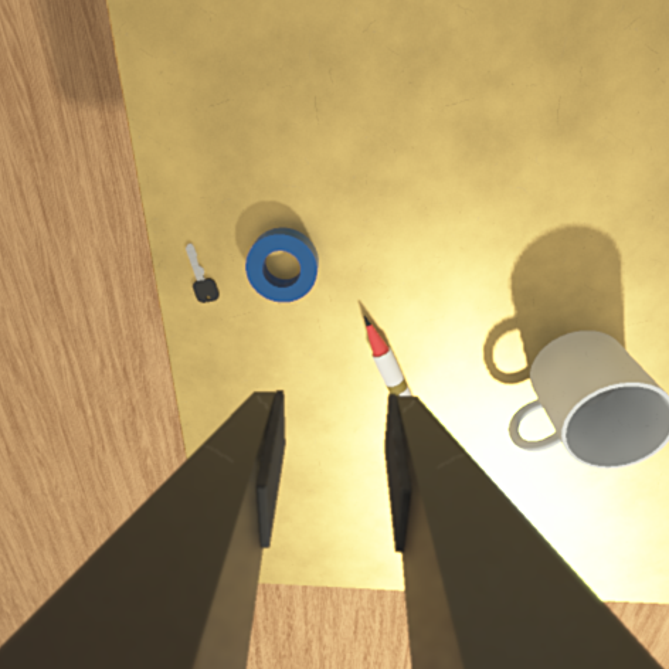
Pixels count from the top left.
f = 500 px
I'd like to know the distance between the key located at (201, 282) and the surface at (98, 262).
82.7 cm
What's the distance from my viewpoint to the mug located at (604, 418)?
45.8 cm
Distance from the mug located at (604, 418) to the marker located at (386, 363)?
20.3 cm
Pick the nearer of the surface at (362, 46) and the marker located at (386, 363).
The surface at (362, 46)
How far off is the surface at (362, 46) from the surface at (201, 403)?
34.4 cm
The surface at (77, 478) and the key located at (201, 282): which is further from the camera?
The surface at (77, 478)
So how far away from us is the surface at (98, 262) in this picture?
113.5 cm
